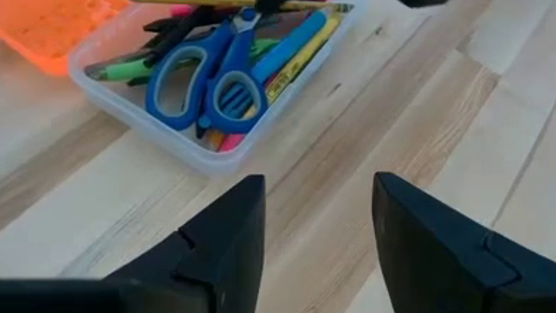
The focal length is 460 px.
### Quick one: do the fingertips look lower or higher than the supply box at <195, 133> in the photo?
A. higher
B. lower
B

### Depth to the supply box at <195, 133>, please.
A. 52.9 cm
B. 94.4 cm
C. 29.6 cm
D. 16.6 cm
C

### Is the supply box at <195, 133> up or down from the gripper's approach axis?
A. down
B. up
A

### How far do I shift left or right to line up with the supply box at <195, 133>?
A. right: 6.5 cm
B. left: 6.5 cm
B

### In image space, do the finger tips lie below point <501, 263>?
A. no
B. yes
A

